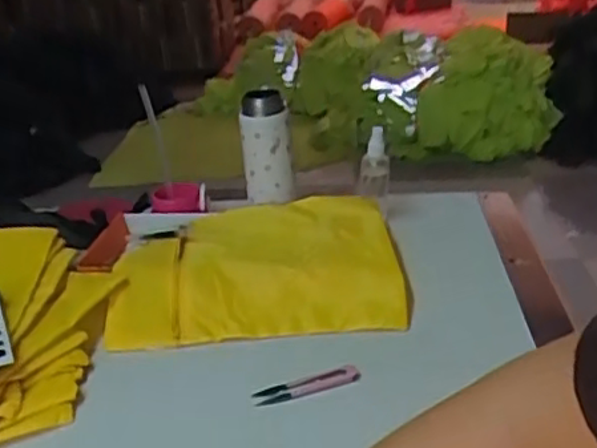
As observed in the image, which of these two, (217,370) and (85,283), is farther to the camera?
(85,283)

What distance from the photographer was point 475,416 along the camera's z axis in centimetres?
36.8

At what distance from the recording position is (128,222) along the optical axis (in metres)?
1.02

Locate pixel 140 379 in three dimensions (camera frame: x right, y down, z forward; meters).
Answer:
(-0.159, 0.157, 0.751)

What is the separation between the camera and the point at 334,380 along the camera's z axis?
0.72m

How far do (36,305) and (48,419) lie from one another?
0.622 feet

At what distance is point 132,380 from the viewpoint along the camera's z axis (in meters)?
0.75

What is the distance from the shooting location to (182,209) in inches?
40.50

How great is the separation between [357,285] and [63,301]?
349 millimetres

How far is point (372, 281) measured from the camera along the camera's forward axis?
825 millimetres

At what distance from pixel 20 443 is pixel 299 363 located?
266 mm

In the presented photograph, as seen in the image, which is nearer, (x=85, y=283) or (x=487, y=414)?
(x=487, y=414)

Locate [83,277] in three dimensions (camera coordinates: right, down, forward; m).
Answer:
(-0.252, 0.062, 0.874)

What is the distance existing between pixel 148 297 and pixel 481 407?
52.5 centimetres

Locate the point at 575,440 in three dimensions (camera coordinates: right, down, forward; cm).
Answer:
(12.7, 10.0, 34.0)

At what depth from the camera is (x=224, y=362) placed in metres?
0.76

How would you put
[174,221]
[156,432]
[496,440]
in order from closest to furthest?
1. [496,440]
2. [156,432]
3. [174,221]

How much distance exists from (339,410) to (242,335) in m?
0.15

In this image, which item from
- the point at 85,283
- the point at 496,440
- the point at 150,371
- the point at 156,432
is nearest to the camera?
the point at 496,440

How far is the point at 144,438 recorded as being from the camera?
674 mm

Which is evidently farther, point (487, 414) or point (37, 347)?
point (37, 347)

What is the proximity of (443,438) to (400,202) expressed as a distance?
0.73 metres

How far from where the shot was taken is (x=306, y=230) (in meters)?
0.97
